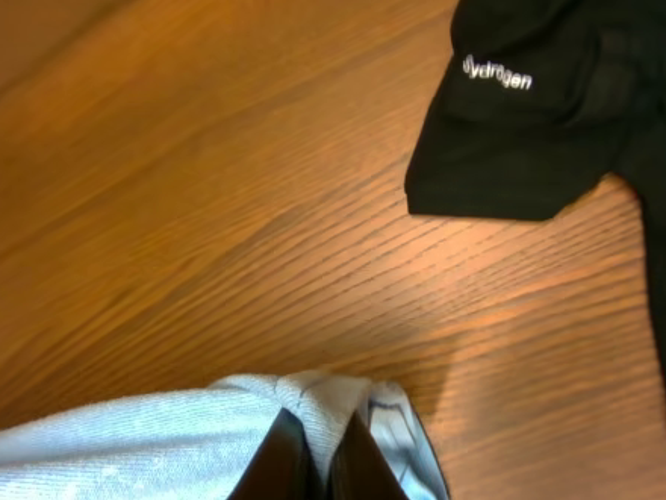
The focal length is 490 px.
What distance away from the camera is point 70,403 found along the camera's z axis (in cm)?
42.8

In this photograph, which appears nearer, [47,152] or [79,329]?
[79,329]

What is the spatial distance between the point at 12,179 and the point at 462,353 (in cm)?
45.0

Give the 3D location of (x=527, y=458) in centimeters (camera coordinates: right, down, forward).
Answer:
(12.5, 13.4, 31.9)

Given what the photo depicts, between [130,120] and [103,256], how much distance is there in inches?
4.94

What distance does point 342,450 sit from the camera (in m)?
0.070

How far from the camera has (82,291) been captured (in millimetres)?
436

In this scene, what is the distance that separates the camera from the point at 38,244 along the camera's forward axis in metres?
0.456

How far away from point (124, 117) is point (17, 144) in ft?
0.432

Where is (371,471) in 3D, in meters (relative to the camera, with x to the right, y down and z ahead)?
(0.005, 0.029, 0.065)

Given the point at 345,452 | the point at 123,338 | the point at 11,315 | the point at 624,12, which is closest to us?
the point at 345,452

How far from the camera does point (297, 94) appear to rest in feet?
1.281

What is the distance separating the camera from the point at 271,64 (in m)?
0.400

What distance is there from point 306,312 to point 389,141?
14.2 cm

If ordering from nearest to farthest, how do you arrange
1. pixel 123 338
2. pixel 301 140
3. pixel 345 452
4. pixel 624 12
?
pixel 345 452 → pixel 624 12 → pixel 301 140 → pixel 123 338

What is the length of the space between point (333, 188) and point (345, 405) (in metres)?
0.296

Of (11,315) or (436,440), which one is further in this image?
(11,315)

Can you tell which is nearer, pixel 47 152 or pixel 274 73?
pixel 274 73

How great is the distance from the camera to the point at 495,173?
327 millimetres

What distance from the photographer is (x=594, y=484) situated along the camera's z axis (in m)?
0.307

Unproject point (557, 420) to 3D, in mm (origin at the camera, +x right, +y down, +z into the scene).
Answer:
(143, 108, 316)

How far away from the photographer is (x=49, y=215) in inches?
17.93

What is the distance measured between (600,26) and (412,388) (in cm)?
26.3
